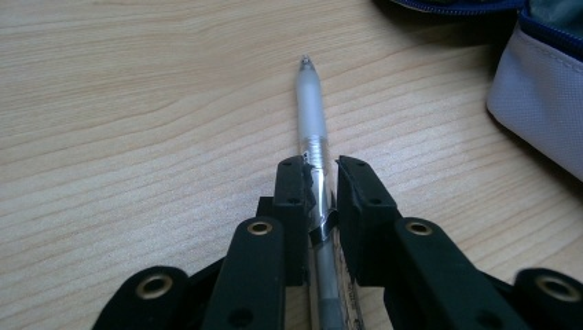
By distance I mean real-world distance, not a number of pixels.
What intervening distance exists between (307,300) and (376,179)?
3.9 centimetres

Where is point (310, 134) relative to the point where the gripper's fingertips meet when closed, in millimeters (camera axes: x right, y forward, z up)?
(-3, -6, 19)

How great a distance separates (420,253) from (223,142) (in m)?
0.09

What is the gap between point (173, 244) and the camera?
10.4 centimetres

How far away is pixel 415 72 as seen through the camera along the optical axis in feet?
0.51

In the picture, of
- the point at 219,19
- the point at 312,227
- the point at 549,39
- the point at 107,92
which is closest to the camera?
the point at 312,227

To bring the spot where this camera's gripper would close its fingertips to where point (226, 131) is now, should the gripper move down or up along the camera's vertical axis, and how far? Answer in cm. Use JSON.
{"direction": "up", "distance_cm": 2.2}

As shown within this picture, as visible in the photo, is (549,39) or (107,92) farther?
(107,92)

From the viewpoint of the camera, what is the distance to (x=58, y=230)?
105 millimetres

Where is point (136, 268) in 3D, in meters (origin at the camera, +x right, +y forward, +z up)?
(-0.052, 0.099, -0.035)

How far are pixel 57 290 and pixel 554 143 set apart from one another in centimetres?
18.5

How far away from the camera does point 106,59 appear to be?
0.15 meters

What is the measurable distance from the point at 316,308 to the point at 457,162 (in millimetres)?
88

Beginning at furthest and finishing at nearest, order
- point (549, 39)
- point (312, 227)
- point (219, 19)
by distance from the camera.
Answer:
1. point (219, 19)
2. point (549, 39)
3. point (312, 227)

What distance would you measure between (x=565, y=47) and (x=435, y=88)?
0.05 m

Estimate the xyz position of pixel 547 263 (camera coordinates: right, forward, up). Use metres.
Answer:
(0.091, 0.105, -0.035)

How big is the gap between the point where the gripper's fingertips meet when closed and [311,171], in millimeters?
15

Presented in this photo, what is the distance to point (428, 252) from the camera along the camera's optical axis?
61mm

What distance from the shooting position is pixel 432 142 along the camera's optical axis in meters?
0.13

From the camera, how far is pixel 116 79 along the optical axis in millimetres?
146

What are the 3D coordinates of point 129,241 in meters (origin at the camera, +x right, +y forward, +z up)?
(-0.057, 0.104, -0.027)

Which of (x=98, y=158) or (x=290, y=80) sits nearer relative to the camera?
(x=98, y=158)

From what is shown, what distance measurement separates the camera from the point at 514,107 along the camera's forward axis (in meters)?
0.13

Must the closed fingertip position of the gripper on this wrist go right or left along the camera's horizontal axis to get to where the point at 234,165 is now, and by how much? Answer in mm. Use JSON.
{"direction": "left", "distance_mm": 33}

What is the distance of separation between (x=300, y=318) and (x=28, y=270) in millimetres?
91

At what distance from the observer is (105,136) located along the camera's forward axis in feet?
0.42

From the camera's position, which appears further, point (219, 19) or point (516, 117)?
point (219, 19)
